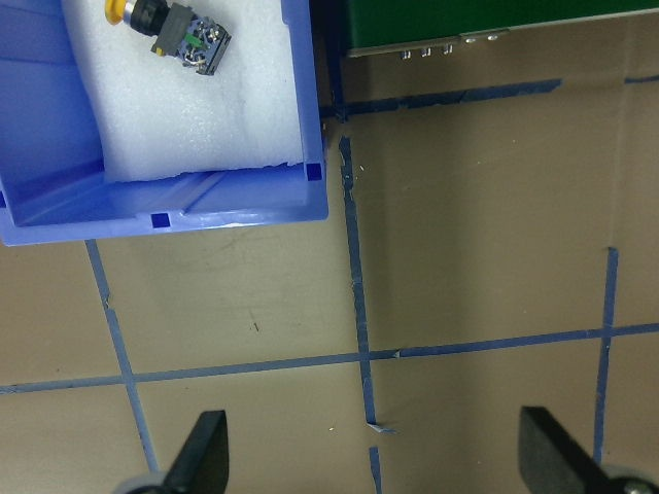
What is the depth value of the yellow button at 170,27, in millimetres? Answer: approximately 334 mm
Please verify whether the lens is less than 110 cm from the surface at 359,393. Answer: yes
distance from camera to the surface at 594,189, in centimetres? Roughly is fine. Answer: approximately 42 cm
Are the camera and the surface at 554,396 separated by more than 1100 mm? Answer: no
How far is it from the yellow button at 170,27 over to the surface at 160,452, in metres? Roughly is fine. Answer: approximately 0.43 m
